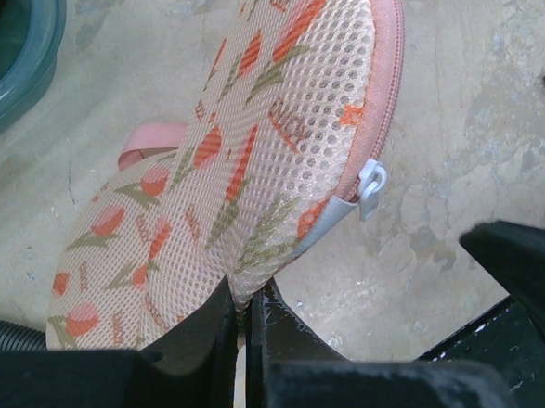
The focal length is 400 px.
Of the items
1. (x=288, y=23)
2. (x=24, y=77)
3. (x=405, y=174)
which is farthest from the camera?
(x=405, y=174)

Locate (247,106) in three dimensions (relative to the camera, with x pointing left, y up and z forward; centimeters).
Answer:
(0.8, 3.2, 13.2)

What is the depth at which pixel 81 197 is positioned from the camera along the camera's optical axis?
0.310 metres

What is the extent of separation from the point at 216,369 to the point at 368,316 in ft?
0.975

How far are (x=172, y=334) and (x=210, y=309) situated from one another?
18mm

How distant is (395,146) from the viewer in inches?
13.72

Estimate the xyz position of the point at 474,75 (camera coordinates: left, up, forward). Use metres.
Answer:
(-0.183, 0.116, 0.361)

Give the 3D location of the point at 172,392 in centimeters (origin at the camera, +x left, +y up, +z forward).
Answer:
(1.1, -2.1, 4.4)

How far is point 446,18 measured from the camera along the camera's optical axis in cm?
35.8

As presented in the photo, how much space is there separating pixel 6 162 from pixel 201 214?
0.242m

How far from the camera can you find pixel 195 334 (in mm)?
89

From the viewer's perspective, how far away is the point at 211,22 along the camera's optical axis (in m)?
0.328

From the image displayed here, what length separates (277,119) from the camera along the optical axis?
112 millimetres

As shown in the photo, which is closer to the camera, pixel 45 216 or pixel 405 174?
pixel 45 216

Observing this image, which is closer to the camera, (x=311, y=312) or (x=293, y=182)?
(x=293, y=182)

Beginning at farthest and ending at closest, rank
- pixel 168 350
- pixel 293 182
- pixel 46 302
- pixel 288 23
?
1. pixel 46 302
2. pixel 288 23
3. pixel 293 182
4. pixel 168 350

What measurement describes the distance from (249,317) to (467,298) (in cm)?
31.5

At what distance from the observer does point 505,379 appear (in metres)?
0.347

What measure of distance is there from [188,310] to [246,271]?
37mm

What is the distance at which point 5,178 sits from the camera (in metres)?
0.302

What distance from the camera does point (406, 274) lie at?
346 mm

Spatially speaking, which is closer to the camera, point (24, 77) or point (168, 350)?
point (168, 350)

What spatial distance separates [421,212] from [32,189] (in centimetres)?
31.9
